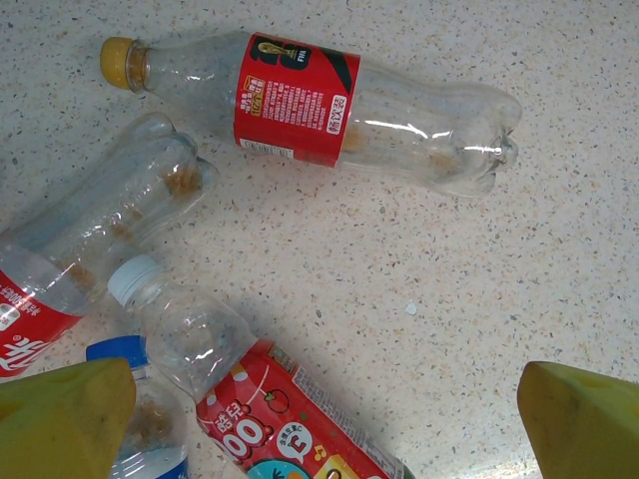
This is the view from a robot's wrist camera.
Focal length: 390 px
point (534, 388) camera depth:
0.09 m.
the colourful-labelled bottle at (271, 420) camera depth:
0.19 m.
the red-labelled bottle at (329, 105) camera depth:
0.21 m.
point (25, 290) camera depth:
0.19 m.
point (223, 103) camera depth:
0.22 m.
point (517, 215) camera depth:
0.28 m.
